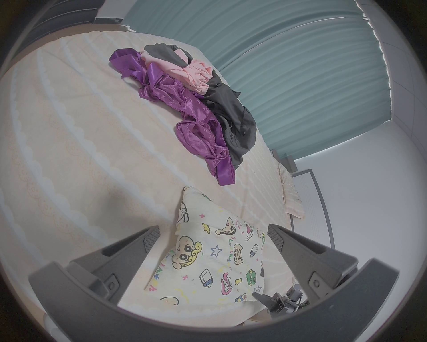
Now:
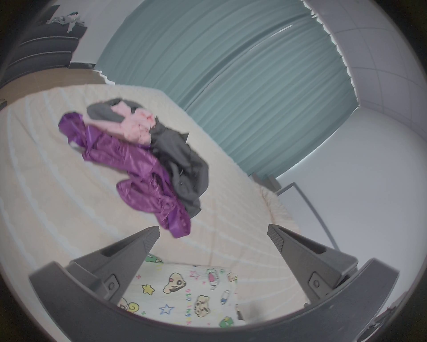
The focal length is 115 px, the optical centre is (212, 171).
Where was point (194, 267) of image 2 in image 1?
[236, 216]
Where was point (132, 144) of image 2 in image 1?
[190, 91]
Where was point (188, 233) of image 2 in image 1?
[234, 182]
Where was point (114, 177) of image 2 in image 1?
[171, 118]
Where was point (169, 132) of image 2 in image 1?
[225, 88]
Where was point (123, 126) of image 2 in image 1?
[188, 71]
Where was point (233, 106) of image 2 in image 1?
[269, 77]
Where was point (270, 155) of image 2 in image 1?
[295, 135]
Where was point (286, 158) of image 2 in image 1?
[309, 143]
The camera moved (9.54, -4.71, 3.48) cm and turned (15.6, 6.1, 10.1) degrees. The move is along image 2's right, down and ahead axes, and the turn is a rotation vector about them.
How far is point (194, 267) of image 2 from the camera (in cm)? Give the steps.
Same point in image 1: (236, 216)
Lens distortion: too large to triangulate
Depth ~ 21.0 cm
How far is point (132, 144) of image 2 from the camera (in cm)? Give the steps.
Same point in image 1: (190, 91)
Lens distortion: too large to triangulate
Depth ~ 26.4 cm
